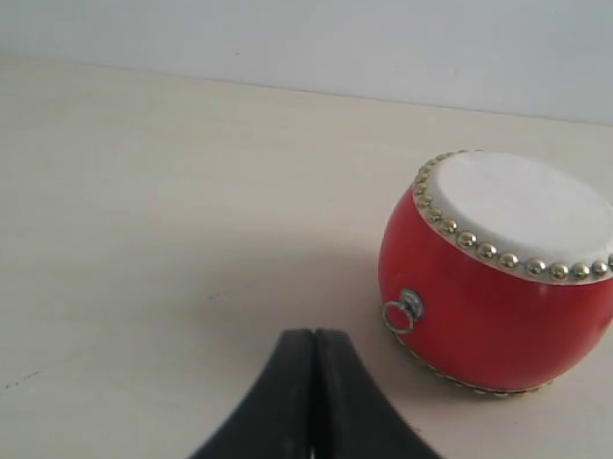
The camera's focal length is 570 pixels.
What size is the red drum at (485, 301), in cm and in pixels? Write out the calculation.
Real size ≈ 14.2 cm
Opposite edges: (450, 379), (548, 166)
Size in the image = √((548 - 450)² + (379 - 166)²) = 234 px
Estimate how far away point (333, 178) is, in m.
0.526
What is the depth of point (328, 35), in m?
0.646
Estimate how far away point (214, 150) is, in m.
0.537
